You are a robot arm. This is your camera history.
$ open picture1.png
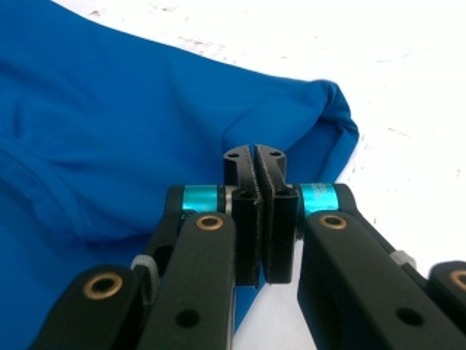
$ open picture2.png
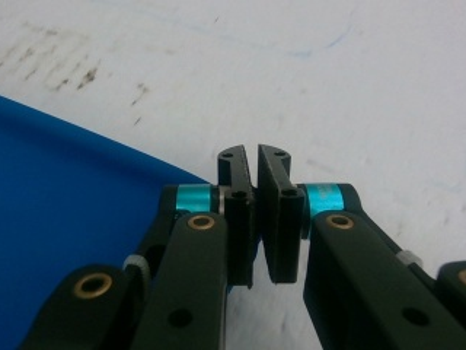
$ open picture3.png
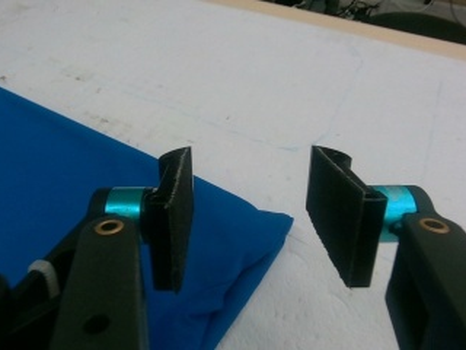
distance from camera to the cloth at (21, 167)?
About 21.7 cm.
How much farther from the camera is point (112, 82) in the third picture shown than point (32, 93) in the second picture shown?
12.8 cm.
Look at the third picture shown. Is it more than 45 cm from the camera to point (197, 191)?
No.
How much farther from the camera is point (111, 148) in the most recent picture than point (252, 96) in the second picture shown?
6.2 cm.
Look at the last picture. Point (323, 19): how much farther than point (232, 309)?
About 21.6 cm.
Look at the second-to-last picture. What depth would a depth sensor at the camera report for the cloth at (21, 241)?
About 12.1 cm.
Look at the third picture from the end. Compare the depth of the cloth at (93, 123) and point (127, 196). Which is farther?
The cloth at (93, 123).
